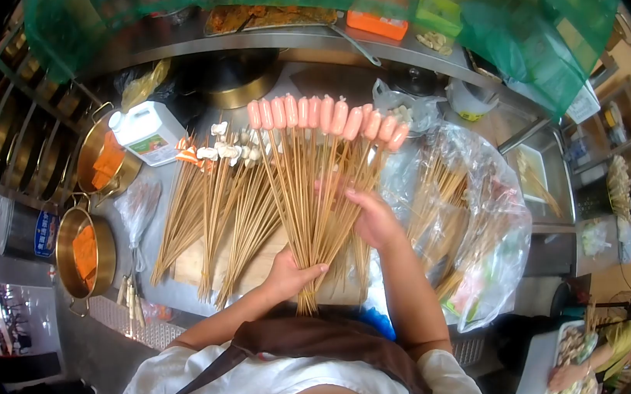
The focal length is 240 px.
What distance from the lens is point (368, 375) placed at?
18.2cm

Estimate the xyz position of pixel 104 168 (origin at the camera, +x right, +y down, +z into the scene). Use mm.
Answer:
(-659, -93, 524)

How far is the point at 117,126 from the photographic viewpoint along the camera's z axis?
0.401 m

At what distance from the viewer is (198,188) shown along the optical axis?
20.37 inches

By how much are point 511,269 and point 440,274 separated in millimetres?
190

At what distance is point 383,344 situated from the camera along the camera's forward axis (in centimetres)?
24.4

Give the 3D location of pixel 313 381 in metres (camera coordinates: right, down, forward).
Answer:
(-0.002, 0.181, 0.182)

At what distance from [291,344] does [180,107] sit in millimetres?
618

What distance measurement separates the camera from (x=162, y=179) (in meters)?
0.591

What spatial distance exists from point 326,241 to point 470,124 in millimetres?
722

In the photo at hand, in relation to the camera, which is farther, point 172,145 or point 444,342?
point 172,145

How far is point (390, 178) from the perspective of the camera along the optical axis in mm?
586

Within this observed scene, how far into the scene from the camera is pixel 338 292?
50.8cm

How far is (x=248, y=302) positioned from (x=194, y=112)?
525mm

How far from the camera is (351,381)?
183mm

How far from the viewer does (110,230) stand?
53.1cm

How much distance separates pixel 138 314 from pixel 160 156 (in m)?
0.445

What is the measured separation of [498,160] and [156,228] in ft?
3.323

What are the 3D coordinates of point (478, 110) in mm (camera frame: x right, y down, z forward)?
(551, -296, 630)
